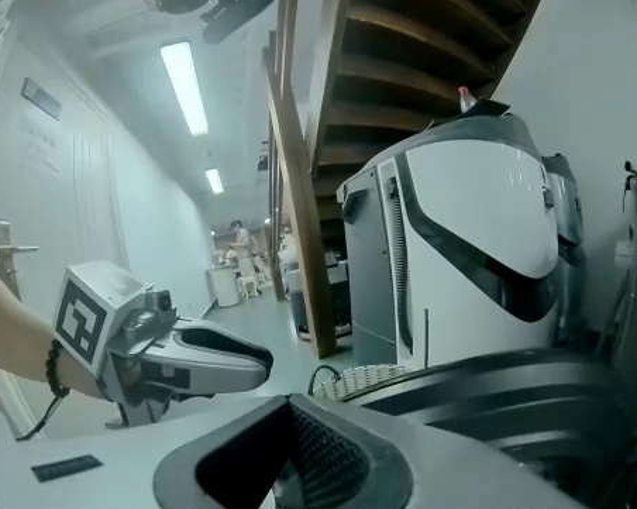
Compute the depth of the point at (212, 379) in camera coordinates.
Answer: That's 130 millimeters.
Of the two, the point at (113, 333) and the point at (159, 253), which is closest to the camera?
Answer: Should be the point at (113, 333).
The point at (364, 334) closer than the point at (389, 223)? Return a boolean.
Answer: False
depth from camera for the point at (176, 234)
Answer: It's about 2293 millimeters away.
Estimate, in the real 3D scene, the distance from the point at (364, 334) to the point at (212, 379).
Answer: Somewhere around 771 millimeters.
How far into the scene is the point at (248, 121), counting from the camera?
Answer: It's 2379 millimeters away.
